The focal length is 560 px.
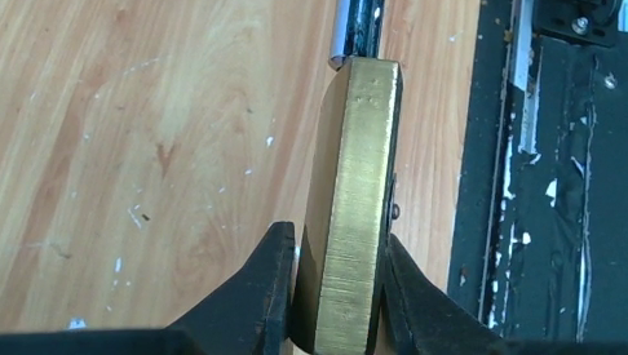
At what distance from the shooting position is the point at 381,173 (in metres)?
0.094

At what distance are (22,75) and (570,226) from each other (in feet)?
1.292

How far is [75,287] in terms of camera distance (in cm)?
34.8

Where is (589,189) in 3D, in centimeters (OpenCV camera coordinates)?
(20.4, 0.9, 40.0)

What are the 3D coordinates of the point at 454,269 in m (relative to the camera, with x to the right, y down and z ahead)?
(0.096, 0.063, 0.379)

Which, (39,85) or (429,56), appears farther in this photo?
(429,56)

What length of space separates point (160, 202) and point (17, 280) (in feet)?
0.312

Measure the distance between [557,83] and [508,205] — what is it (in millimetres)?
112

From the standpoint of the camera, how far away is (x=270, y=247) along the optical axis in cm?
11.4

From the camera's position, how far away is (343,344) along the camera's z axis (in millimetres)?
89

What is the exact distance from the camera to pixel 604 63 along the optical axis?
432mm

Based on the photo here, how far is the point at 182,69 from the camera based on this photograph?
39.5 centimetres

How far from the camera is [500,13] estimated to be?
0.443 m

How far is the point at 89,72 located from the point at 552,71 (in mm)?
343

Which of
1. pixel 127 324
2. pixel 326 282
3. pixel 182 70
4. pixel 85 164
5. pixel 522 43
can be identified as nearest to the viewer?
pixel 326 282

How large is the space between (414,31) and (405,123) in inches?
3.03

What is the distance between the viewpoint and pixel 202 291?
14.00 inches

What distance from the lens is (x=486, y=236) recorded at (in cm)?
38.9

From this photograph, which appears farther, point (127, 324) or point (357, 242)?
point (127, 324)

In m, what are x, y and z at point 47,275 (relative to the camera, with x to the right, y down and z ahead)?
(-0.162, 0.060, 0.348)

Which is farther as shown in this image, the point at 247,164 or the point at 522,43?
the point at 522,43

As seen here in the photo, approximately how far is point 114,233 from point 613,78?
1.270 feet

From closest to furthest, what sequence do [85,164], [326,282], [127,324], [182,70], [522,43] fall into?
[326,282] < [127,324] < [85,164] < [182,70] < [522,43]
